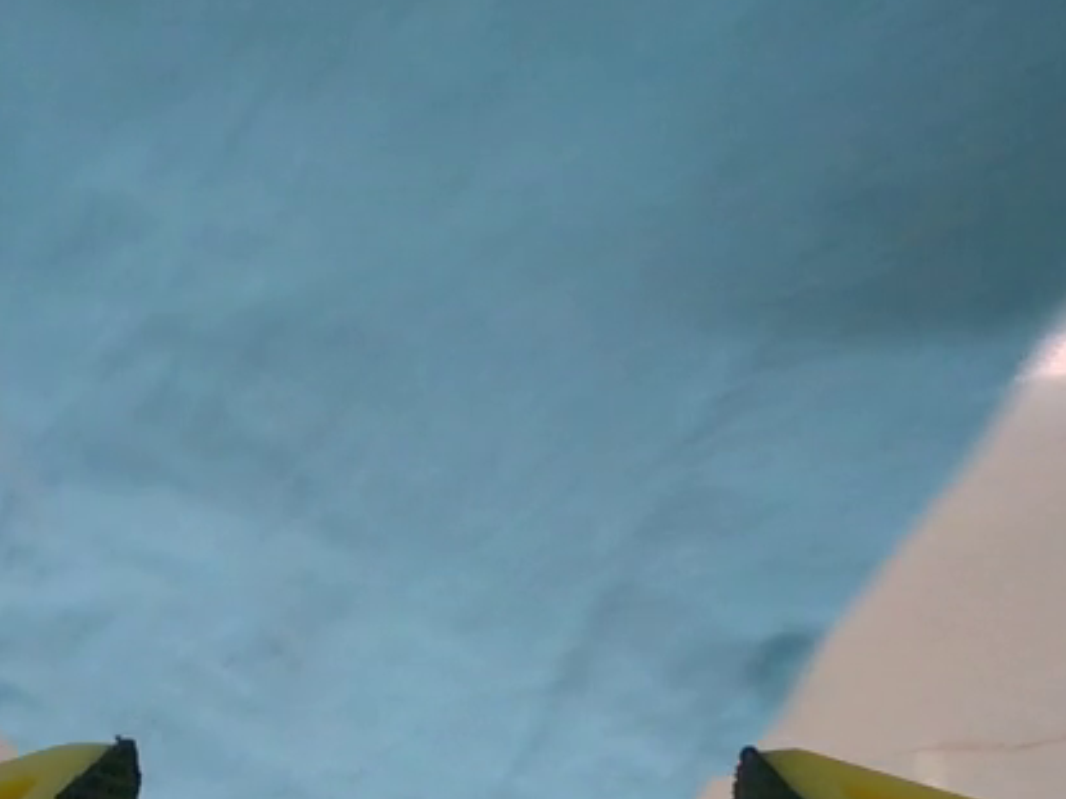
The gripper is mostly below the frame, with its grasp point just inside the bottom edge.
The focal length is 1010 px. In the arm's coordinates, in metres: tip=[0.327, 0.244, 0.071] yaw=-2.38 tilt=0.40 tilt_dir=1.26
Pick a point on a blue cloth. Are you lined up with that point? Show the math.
Blue cloth: pixel (345, 309)
Spot straight below the gripper: (587, 438)
Error right in the image ≈ -0.035 m
Error up in the image ≈ 0.013 m
Image right, in the arm's axes = (cos(yaw), sin(yaw)) = (cos(-2.38), sin(-2.38)) = (-0.724, -0.690)
Image up, in the arm's axes = (-sin(yaw), cos(yaw)) = (0.690, -0.724)
Move = error right * image right + error up * image up = -0.035 * (-0.724, -0.690) + 0.013 * (0.690, -0.724) = (0.034, 0.015) m
Target = tip + move = (0.327, 0.244) + (0.034, 0.015) = (0.361, 0.259) m
Distance to move = sqrt(0.034^2 + 0.015^2) = 0.037 m
Lined up (within 0.02 m)? 0.037 >= 0.02, so no
